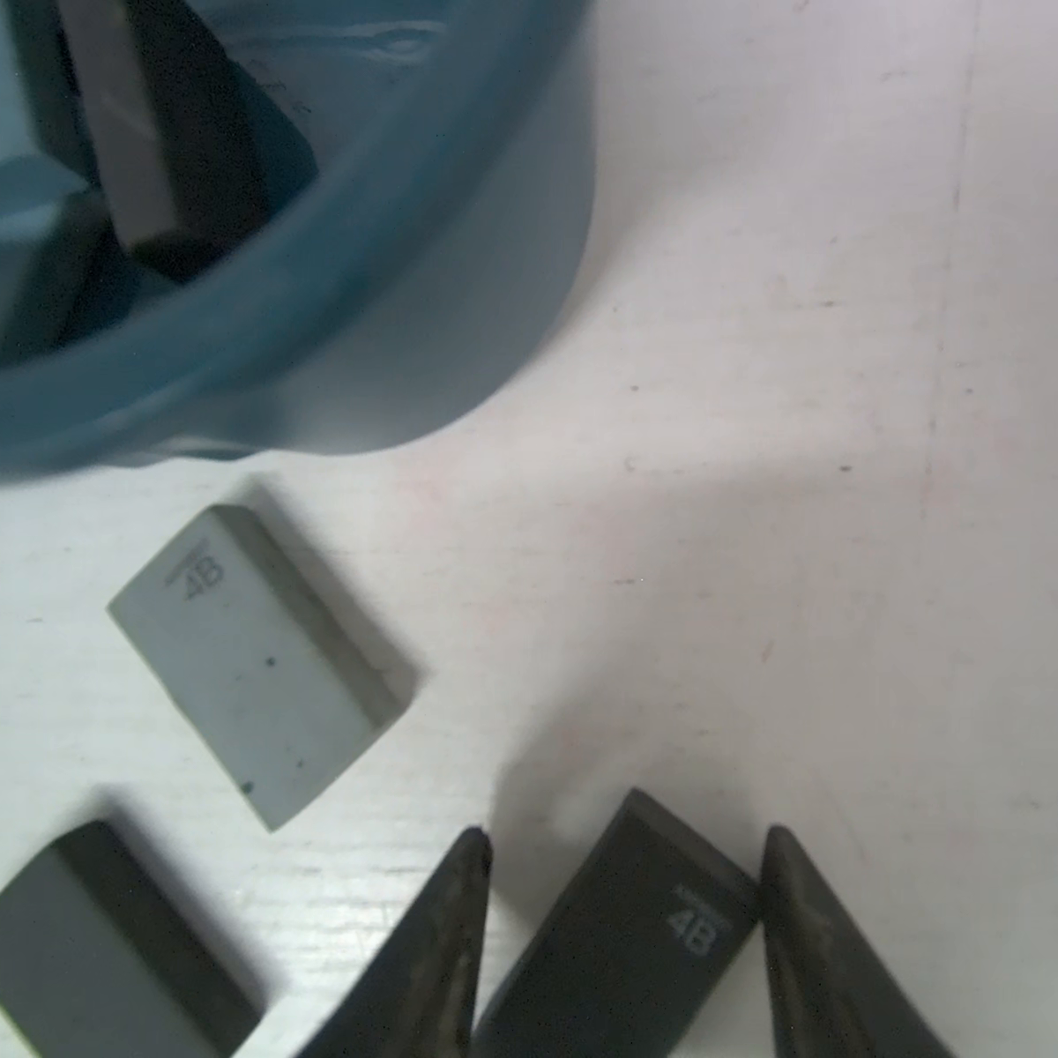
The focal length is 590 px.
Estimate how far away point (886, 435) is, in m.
0.090
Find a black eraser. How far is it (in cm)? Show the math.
Location: (645, 927)
Edge pixels: (546, 916), (695, 1015)
Apparent size = √((695 - 546)² + (1015 - 916)²) = 179 px
Physical size ≈ 2.4 cm
Depth = focal length · physical size / apparent size = 590 · 2.4 / 179 = 7.9 cm
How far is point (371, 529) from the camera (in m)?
0.094
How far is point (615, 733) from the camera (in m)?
0.092
